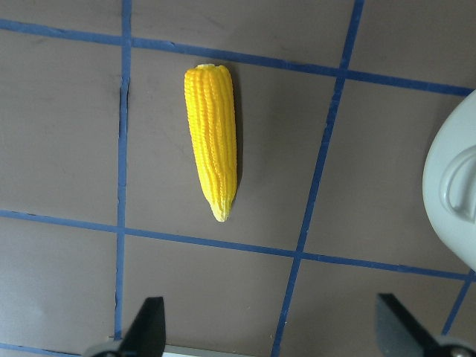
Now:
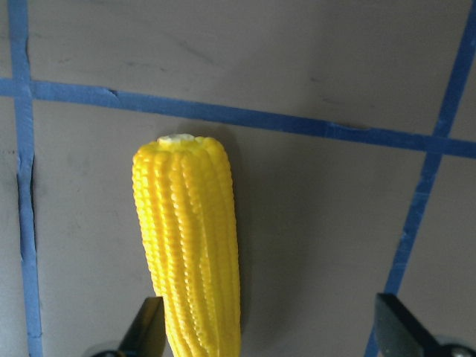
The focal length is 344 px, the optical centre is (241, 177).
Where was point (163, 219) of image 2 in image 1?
[199, 102]
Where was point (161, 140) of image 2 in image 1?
[198, 65]
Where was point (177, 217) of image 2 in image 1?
[206, 100]
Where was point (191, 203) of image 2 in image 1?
[213, 94]
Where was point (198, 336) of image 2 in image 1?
[215, 166]
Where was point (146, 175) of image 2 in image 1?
[192, 80]
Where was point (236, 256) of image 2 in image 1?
[234, 129]
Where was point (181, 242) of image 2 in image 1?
[208, 113]
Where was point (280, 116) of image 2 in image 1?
[258, 56]
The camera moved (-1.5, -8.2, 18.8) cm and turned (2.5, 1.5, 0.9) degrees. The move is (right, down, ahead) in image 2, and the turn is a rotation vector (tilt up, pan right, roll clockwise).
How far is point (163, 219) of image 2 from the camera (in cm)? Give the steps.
In image 1: (199, 102)
Lens distortion: small
Without the rotation = (199, 102) rotated by (-2.5, -1.5, -0.9) degrees = (189, 118)
Disparity in y = 118 - 219 = -101 px
Pixels from centre = 118 - 177 = -59 px
Depth = (focal length * move down - pixels from centre * move ahead) / disparity = (344 * (-8.2) - (-59) * 18.8) / (-101) = (-2820.8 - (-1109.2)) / (-101) = -1711.6 / (-101) = 16.9 cm
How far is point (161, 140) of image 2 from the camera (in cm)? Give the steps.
In image 1: (198, 65)
Lens distortion: small
Without the rotation = (198, 65) rotated by (-2.5, -1.5, -0.9) degrees = (188, 82)
Disparity in y = 82 - 140 = -58 px
Pixels from centre = 82 - 177 = -95 px
Depth = (focal length * move down - pixels from centre * move ahead) / disparity = (344 * (-8.2) - (-95) * 18.8) / (-58) = (-2820.8 - (-1786)) / (-58) = -1034.8 / (-58) = 17.8 cm
